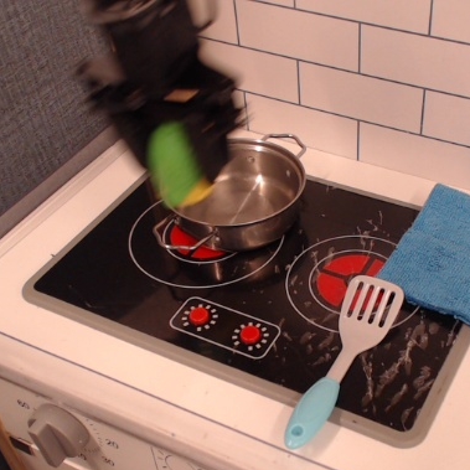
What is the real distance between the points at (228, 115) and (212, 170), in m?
0.040
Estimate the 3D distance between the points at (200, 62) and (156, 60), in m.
0.031
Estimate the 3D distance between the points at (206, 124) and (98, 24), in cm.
7.4
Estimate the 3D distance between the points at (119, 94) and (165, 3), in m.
0.065
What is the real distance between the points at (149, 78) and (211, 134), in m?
0.044
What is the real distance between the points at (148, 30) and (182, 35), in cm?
3.2
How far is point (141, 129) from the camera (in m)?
0.451
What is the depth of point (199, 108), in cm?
41.3
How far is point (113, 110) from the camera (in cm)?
42.9
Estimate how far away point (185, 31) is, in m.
0.411
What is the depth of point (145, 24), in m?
0.378
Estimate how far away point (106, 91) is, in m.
0.444
